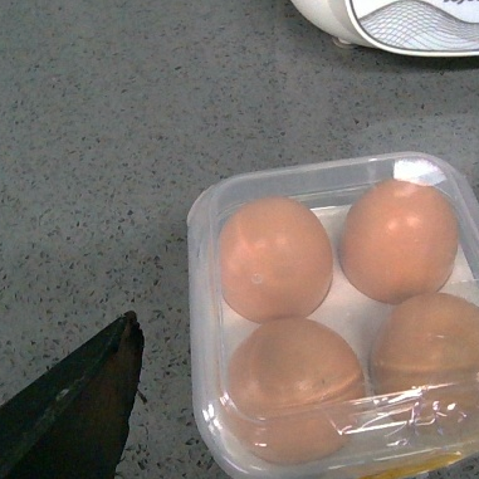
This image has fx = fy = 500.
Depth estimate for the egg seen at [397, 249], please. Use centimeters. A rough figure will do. 16
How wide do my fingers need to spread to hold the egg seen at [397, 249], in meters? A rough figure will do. 0.04
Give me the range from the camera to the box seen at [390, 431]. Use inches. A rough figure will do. 5
